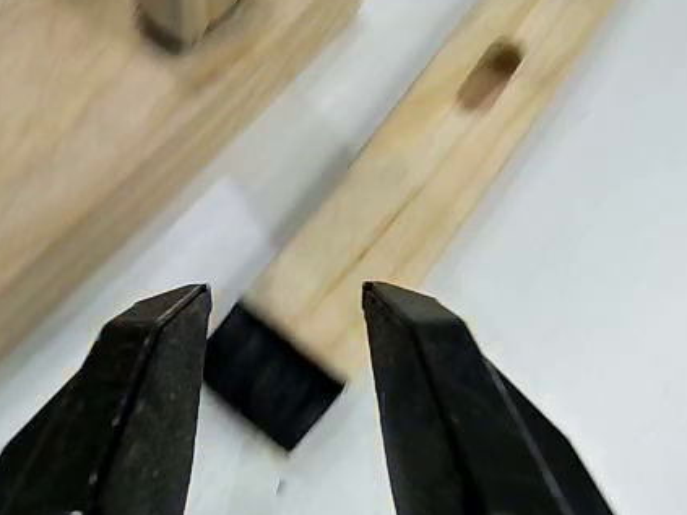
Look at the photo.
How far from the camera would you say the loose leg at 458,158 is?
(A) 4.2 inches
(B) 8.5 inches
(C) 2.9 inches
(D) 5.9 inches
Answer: (D)
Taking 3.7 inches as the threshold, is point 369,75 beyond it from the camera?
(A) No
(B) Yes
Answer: (B)
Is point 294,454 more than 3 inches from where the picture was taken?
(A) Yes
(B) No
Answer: (A)
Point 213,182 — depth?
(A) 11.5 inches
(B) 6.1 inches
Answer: (B)
